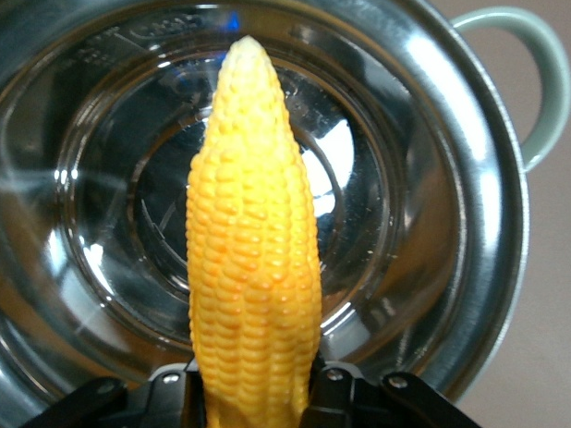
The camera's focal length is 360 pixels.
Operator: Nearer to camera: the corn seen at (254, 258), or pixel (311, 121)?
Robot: the corn seen at (254, 258)
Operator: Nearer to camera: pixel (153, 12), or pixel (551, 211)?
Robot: pixel (153, 12)
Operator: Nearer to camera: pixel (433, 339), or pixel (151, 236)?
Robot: pixel (433, 339)
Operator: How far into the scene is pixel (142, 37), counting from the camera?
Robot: It's 14.1cm away.
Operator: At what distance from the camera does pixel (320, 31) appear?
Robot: Roughly 12.9cm from the viewpoint.
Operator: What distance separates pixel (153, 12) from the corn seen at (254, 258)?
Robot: Approximately 10.2cm.
